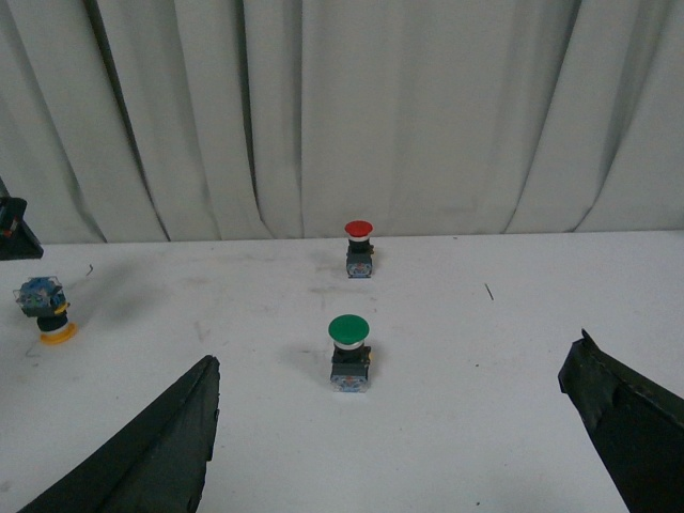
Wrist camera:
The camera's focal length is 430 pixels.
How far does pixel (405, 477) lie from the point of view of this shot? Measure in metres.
around 0.35 metres
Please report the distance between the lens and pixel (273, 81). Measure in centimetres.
around 55 centimetres
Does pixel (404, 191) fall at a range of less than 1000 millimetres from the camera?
yes
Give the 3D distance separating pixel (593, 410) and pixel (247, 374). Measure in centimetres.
around 40 centimetres
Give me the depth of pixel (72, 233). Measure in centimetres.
around 71 centimetres
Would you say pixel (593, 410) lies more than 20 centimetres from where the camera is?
no
